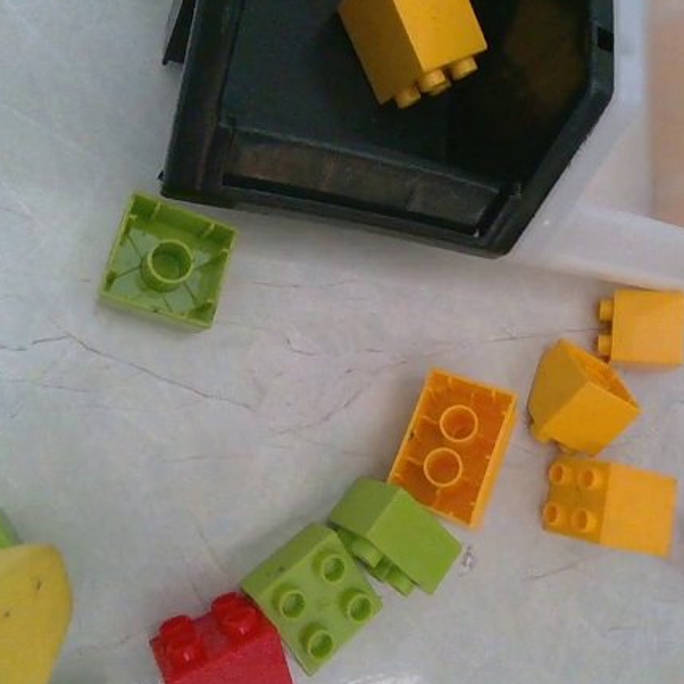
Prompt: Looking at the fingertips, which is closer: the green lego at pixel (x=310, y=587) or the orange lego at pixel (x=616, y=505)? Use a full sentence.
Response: Of the orange lego at pixel (x=616, y=505) and the green lego at pixel (x=310, y=587), the fingertips are closer to the green lego.

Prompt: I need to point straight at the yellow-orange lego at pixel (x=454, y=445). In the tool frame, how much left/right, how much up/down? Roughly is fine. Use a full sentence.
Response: The in-plane displacement from the gripper axis to the yellow-orange lego at pixel (x=454, y=445) amounts to 3 cm right and 5 cm down.

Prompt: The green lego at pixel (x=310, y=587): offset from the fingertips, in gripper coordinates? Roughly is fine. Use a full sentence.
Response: Measured from the fingertips in gripper coordinates, the green lego at pixel (x=310, y=587) lies 2 cm left, 8 cm down and 7 cm forward.

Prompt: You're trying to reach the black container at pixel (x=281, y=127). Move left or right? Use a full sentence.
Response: For alignment with the black container at pixel (x=281, y=127), the direction of travel is left.

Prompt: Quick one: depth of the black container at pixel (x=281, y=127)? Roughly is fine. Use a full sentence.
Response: The distance between the lens and the black container at pixel (x=281, y=127) is 17 cm.

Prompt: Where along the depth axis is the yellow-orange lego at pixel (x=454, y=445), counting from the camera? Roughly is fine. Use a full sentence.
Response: Measured from the camera, the yellow-orange lego at pixel (x=454, y=445) is 21 cm away.

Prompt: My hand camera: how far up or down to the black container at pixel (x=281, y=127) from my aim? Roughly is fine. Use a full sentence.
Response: Aligning the fingers with the black container at pixel (x=281, y=127), as seen in the wrist camera, takes a vertical move of 5 cm up.

